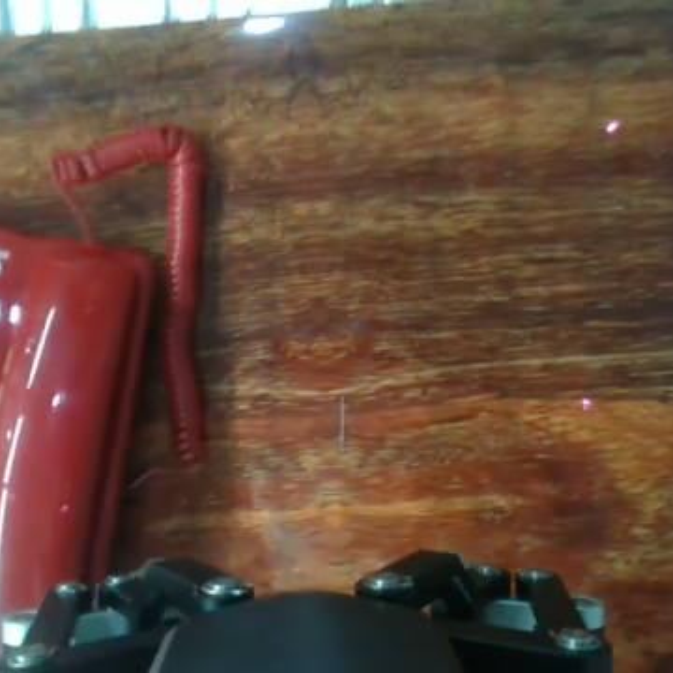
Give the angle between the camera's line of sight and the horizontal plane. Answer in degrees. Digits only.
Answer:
84
